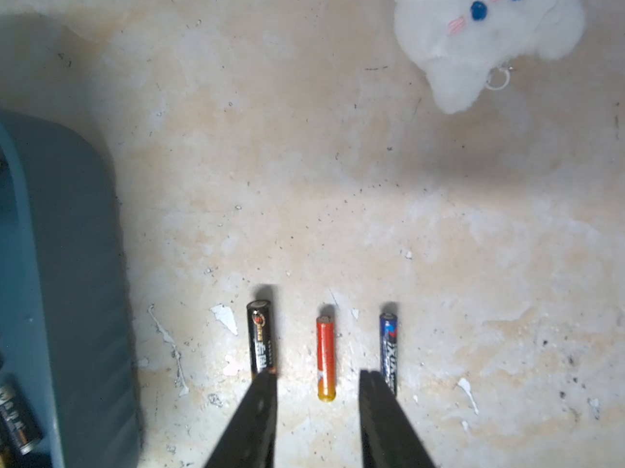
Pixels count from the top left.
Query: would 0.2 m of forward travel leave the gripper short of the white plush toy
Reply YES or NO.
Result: NO
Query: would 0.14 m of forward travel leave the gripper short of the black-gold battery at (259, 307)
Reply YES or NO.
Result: NO
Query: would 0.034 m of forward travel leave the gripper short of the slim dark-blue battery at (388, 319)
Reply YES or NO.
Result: YES
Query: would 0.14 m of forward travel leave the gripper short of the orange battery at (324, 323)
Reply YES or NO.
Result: NO
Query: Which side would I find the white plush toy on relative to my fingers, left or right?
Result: right
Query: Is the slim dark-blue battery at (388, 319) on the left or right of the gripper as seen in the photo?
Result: right
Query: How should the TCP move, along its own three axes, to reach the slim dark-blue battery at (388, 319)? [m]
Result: 0.042 m right, 0.042 m down, 0.071 m forward
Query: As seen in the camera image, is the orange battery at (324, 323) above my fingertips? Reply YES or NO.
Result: YES
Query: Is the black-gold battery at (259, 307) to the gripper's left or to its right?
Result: left
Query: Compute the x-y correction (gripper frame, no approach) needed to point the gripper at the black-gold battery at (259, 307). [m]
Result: 0.029 m left, 0.040 m down
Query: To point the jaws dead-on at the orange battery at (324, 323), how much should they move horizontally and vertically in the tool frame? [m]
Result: 0.007 m right, 0.047 m down
